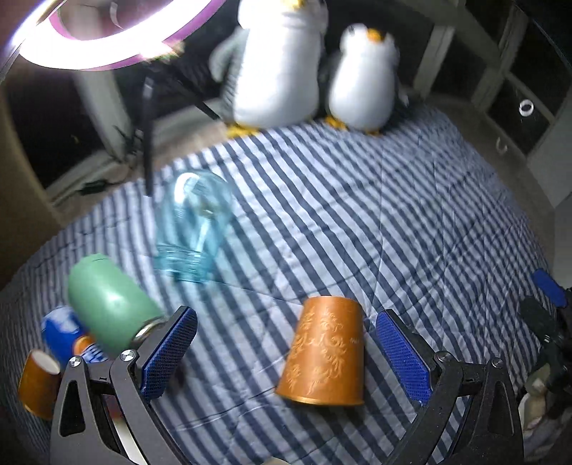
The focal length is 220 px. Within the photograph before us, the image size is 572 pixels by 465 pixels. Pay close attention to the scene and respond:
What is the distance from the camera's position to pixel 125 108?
244mm

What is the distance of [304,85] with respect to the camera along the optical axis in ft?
0.863

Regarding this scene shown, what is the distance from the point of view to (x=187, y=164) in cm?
30.1

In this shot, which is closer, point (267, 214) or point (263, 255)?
point (263, 255)

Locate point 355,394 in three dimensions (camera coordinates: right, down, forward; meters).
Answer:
(0.055, 0.119, 0.138)

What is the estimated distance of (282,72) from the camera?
23.5 cm

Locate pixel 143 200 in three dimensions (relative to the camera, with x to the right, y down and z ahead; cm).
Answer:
(-20.7, -6.2, 26.7)

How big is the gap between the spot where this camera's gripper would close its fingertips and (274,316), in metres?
0.095

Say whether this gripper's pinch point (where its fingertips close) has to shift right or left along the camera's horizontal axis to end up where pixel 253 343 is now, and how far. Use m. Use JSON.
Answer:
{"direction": "left", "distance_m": 0.033}

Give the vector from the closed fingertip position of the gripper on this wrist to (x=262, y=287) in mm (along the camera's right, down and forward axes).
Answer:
(-25, 11, 98)

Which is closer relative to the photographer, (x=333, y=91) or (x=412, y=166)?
(x=333, y=91)

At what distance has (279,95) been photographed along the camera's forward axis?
26.2cm

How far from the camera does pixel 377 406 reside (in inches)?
6.93

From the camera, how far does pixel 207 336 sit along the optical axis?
20.0 centimetres

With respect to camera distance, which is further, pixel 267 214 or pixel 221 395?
pixel 267 214

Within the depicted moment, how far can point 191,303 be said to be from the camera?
0.213 m

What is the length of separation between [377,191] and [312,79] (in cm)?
19.8

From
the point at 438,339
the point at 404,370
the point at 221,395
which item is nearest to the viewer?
the point at 404,370

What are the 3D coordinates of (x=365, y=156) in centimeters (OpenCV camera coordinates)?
(13.1, -14.5, 33.0)

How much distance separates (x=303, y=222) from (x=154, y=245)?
191mm

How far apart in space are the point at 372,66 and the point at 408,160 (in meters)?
0.182

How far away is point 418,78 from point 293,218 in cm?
73.5

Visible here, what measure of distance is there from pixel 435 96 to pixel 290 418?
3.451ft

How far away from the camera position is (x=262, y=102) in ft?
0.881

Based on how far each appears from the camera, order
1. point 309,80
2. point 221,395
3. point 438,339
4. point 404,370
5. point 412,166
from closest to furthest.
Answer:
point 404,370 → point 221,395 → point 438,339 → point 309,80 → point 412,166

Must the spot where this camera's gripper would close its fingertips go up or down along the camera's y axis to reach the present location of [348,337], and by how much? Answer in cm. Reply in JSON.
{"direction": "down", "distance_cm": 4.2}

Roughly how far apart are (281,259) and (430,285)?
197 millimetres
